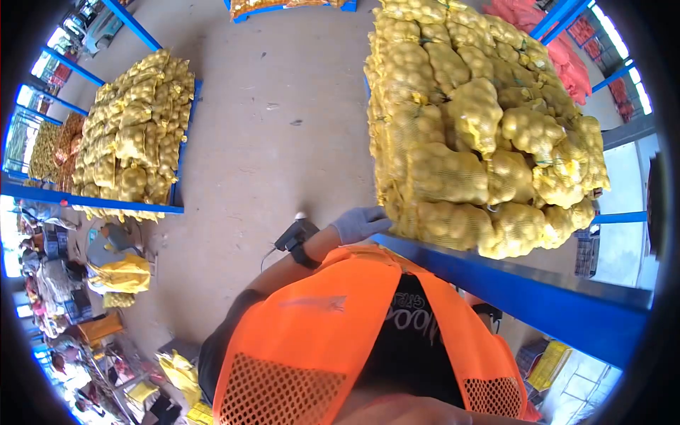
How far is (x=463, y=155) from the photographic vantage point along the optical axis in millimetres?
572

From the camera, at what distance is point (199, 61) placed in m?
1.583

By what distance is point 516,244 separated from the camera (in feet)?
1.765

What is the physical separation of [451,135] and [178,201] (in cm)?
185.1

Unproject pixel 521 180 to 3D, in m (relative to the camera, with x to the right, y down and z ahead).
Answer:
(0.680, -0.089, 0.560)

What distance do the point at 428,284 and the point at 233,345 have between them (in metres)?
0.254

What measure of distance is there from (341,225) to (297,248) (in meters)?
0.099

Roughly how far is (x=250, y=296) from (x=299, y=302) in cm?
19.3

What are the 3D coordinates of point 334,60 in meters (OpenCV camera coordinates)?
(0.017, -1.147, 1.454)

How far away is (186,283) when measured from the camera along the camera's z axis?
4.682 ft

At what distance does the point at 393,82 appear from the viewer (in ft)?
2.452

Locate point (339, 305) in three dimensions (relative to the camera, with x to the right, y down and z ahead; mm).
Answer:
(7, 114, 229)

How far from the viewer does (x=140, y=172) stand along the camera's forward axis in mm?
977

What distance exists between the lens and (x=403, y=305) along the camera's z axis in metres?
0.240

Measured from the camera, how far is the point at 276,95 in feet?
4.797

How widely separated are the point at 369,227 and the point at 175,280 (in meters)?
1.843

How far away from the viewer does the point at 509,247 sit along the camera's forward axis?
0.544 metres

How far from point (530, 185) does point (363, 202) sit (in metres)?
1.061
